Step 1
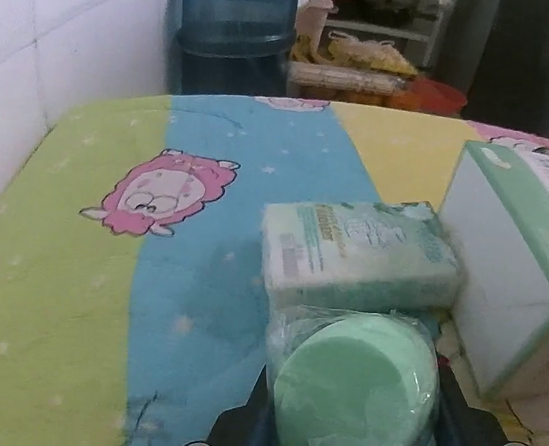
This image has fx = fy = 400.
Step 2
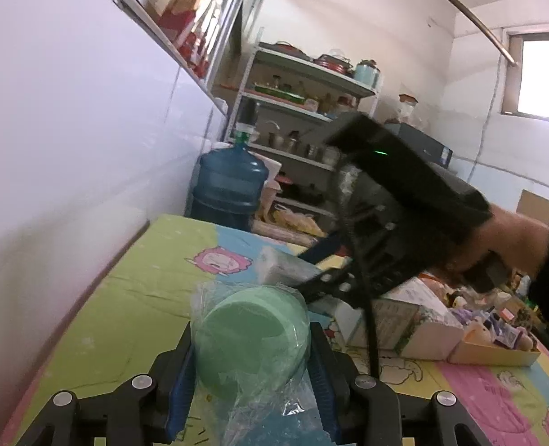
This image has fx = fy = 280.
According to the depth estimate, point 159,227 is 410 millimetres from the camera.
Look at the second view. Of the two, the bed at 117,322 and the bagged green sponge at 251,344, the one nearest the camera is the bagged green sponge.
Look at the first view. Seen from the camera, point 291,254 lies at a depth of 149 millimetres.
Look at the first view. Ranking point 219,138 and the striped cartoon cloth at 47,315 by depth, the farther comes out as point 219,138.
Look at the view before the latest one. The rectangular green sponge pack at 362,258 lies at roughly 146 millimetres from the camera.
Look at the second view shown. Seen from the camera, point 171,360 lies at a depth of 82 millimetres.
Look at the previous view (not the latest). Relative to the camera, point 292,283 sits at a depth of 137 millimetres.
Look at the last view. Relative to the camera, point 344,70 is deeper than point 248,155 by 919 millimetres.
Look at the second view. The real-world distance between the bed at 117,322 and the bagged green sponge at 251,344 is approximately 173 millimetres.
